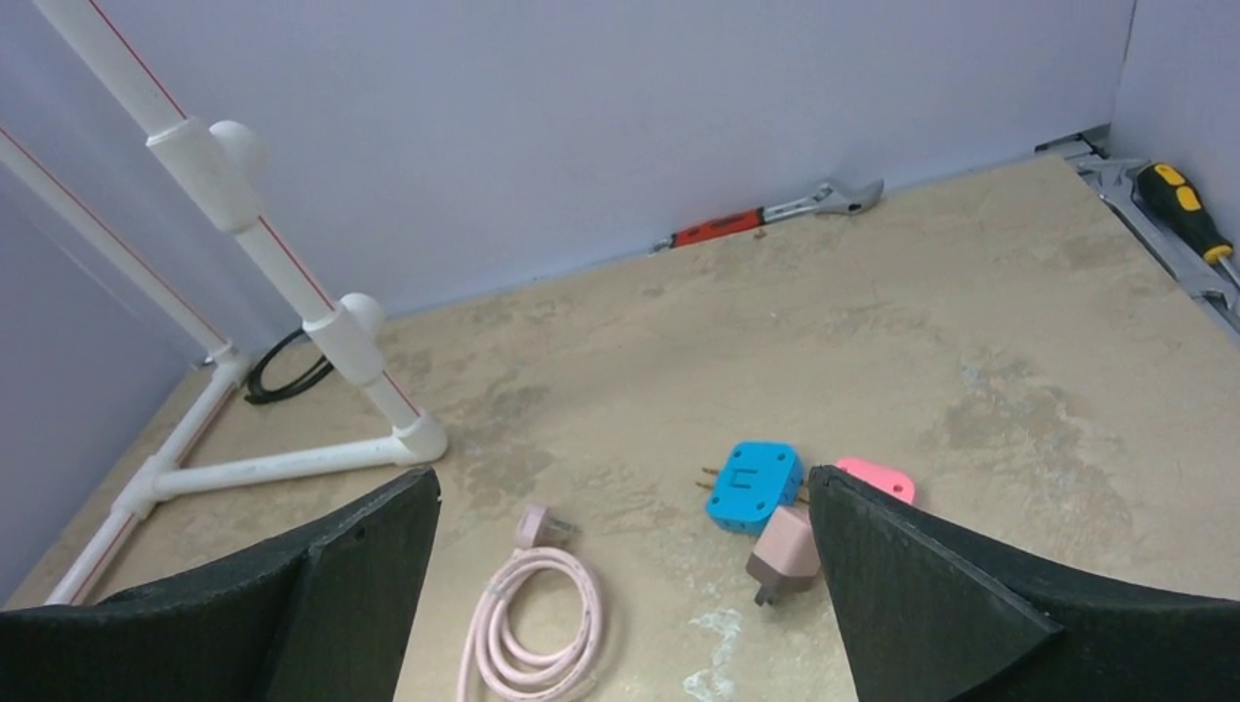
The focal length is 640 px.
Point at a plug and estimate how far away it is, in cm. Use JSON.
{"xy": [785, 566], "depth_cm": 35.9}
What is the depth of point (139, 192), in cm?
74.0
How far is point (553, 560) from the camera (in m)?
0.44
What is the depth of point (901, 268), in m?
0.56
